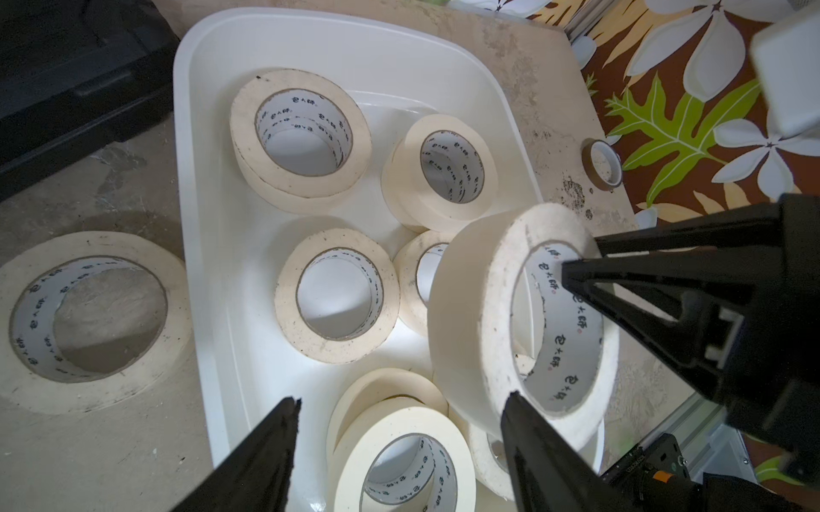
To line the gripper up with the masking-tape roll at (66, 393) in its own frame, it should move 21.9 cm left and 7.2 cm down.
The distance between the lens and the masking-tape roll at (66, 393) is 18.4 cm.
